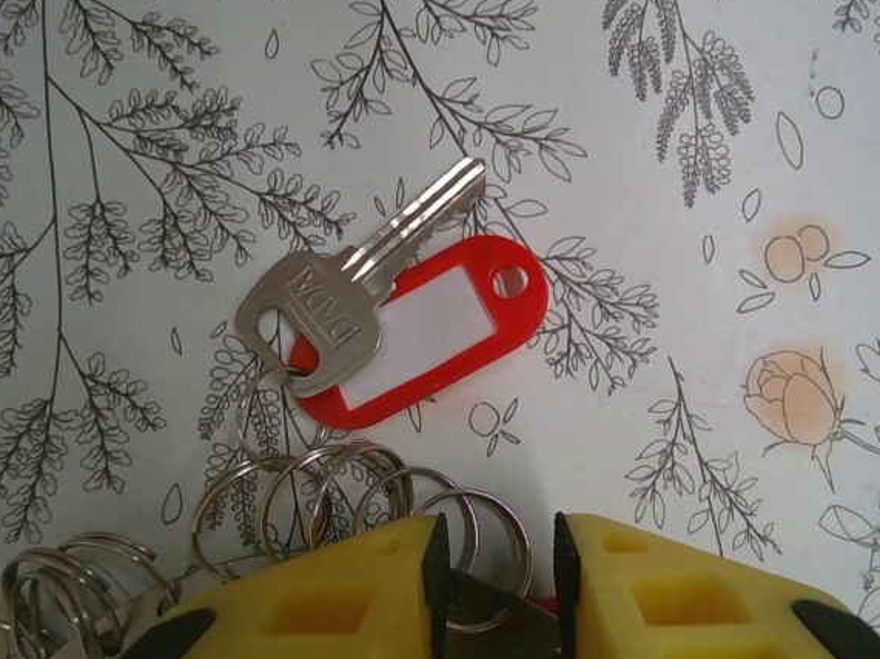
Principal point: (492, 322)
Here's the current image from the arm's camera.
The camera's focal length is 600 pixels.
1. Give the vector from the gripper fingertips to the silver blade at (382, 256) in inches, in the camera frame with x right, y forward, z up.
(-0.9, 0.7, 1.8)
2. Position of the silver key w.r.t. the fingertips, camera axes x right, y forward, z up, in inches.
(-1.2, 0.6, 1.5)
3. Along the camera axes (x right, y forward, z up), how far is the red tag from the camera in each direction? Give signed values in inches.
(-0.2, 4.4, 0.1)
